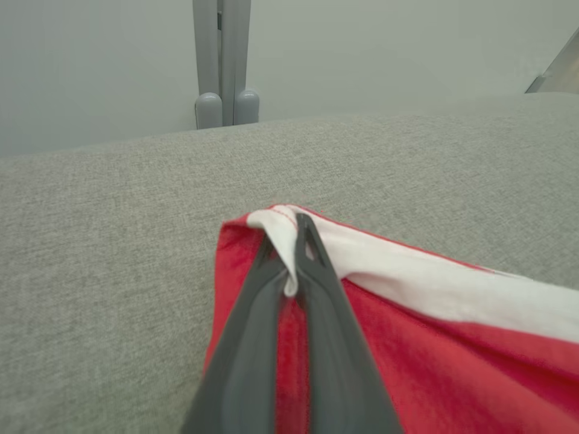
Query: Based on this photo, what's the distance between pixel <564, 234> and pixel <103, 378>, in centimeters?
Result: 23.8
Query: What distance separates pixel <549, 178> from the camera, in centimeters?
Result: 21.4
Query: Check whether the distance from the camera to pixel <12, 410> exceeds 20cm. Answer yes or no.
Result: No.
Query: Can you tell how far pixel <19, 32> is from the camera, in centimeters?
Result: 29.2
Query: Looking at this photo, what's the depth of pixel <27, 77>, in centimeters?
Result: 32.5
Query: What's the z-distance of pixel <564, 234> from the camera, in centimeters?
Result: 17.1
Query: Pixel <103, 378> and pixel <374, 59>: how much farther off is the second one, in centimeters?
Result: 43.0
